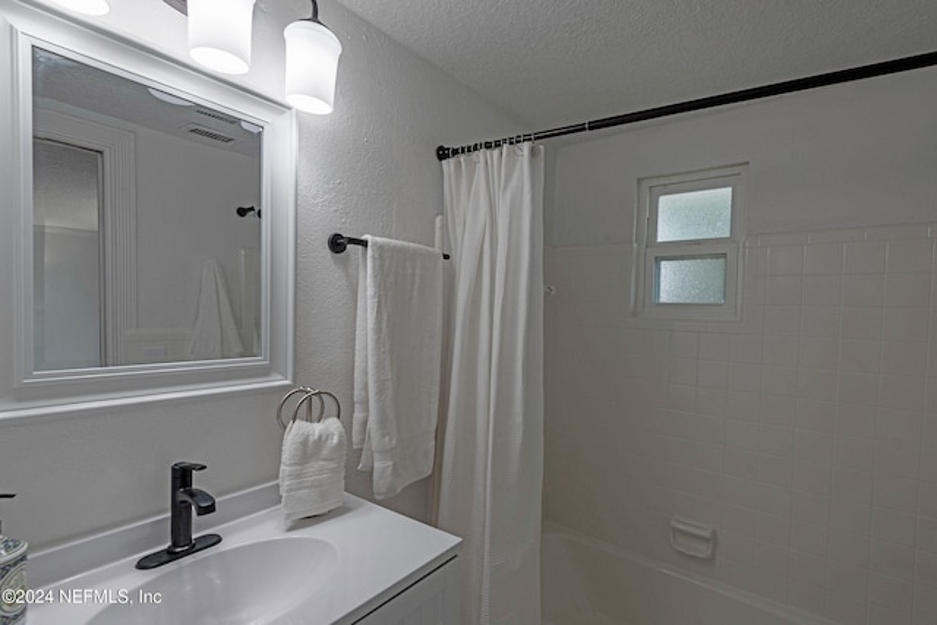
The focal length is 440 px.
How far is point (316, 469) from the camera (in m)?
1.056
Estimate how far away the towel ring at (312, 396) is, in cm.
123.0
